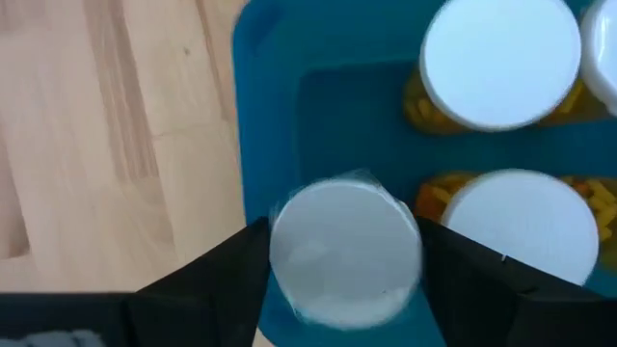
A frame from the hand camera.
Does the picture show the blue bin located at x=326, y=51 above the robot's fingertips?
yes
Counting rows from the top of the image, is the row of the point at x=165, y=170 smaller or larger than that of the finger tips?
smaller
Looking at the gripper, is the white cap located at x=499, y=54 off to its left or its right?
right
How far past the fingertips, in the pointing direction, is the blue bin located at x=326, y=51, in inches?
2.6 inches
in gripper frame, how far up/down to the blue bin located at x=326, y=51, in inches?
2.3 inches up
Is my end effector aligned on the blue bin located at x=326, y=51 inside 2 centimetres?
no
